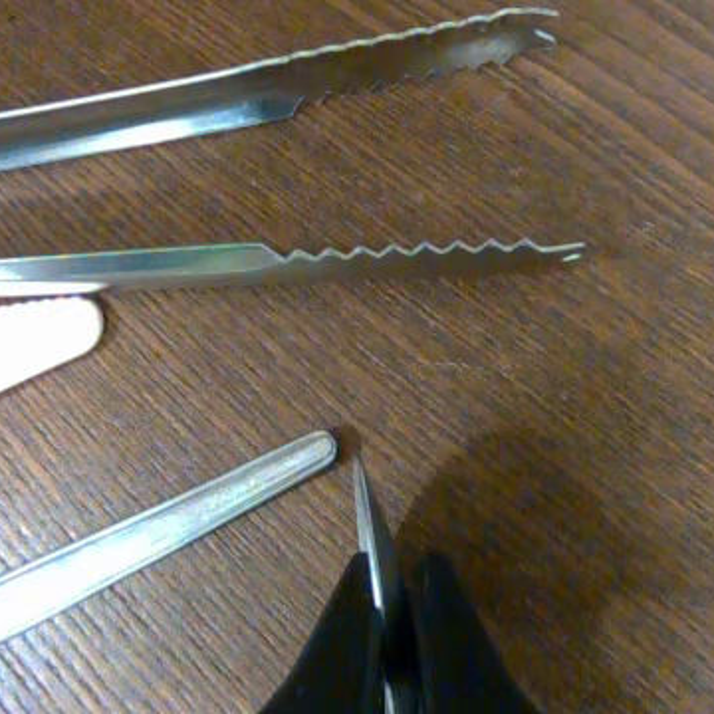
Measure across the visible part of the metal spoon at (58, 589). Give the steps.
True span ≈ 1.0 cm
Edges: (44, 555), (67, 608)
Span in the image = sqrt((67 - 44)^2 + (608 - 555)^2) = 58 px
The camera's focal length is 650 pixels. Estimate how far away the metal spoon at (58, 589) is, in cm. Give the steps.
Distance from the camera = focal length * true span / span in the image = 650 * 1.0 / 58 = 11.2 cm
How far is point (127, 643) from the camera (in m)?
0.109
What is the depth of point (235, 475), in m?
0.111
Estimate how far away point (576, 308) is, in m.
0.109
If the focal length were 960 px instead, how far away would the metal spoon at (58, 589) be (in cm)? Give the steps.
Distance from the camera = focal length * true span / span in the image = 960 * 1.0 / 58 = 16.6 cm
